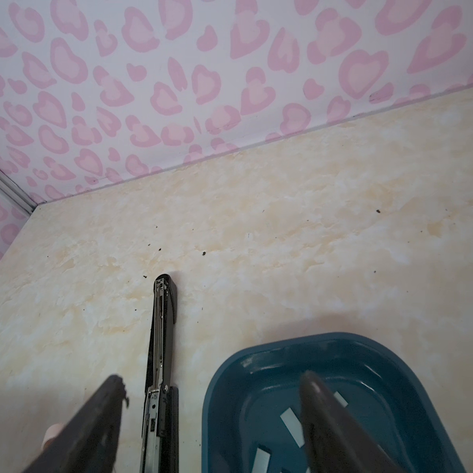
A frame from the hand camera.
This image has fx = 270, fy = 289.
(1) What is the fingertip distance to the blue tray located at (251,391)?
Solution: 20.2 cm
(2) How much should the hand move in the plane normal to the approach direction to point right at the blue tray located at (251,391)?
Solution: right 4.5 cm, down 16.3 cm
